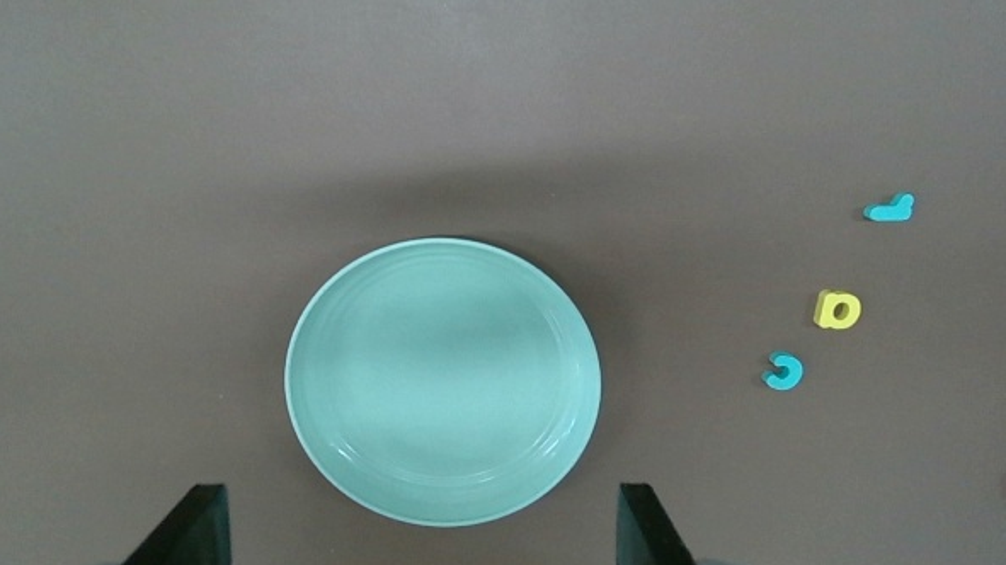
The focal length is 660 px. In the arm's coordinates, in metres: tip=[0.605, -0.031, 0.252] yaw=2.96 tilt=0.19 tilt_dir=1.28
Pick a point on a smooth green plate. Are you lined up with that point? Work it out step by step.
Smooth green plate: pixel (445, 376)
Spot straight below the gripper: (457, 245)
Error right in the picture: about -0.011 m
Error up in the picture: about -0.094 m
Picture right, in the arm's axes = (cos(yaw), sin(yaw)) = (cos(2.96), sin(2.96)) = (-0.984, 0.181)
Picture up, in the arm's axes = (-sin(yaw), cos(yaw)) = (-0.181, -0.984)
Move = error right * picture right + error up * picture up = -0.011 * (-0.984, 0.181) + (-0.094) * (-0.181, -0.984) = (0.028, 0.091) m
Target = tip + move = (0.605, -0.031) + (0.028, 0.091) = (0.633, 0.060) m
Length of the move = sqrt(0.028^2 + 0.091^2) = 0.095 m
Lined up (within 0.02 m)? 0.095 >= 0.02, so no
